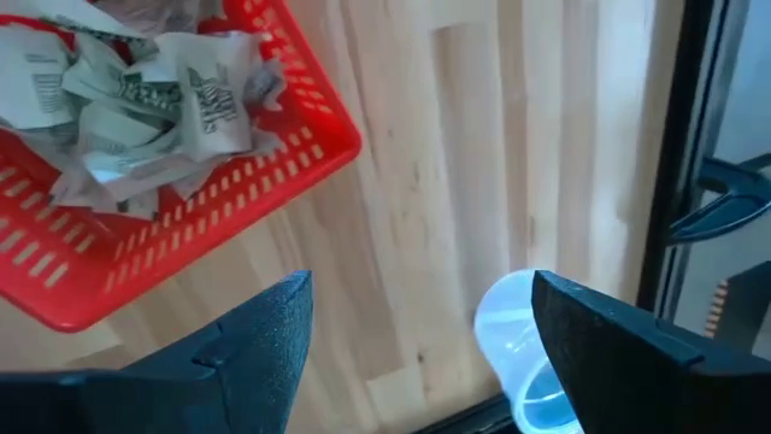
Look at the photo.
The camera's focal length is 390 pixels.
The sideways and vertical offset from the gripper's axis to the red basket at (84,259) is 15.8 centimetres to the left and 2.8 centimetres down.
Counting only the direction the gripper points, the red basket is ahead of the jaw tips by 7.1 centimetres.
